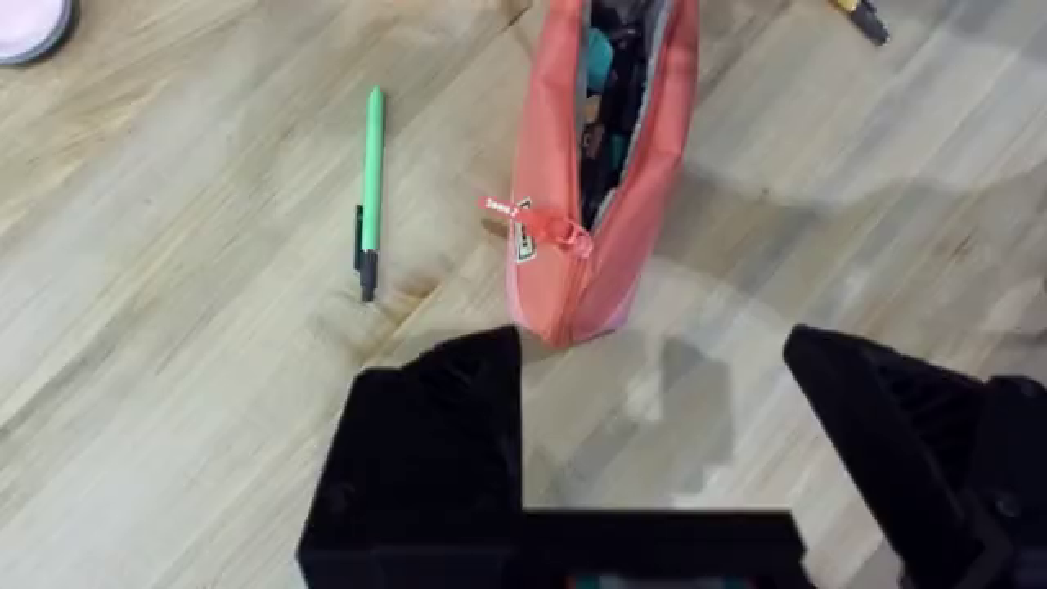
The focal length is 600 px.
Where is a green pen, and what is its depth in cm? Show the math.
Location: (377, 103)
Opposite edges: (364, 301), (378, 87)
Span in the image = sqrt((378 - 364)**2 + (301 - 87)**2) = 214 px
Real span ~ 14.5 cm
Distance = focal length * real span / span in the image = 600 * 14.5 / 214 = 40.7 cm
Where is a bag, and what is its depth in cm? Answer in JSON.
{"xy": [579, 242], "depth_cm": 30.6}
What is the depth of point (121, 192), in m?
0.391
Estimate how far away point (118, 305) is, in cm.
38.1
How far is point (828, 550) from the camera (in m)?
0.379
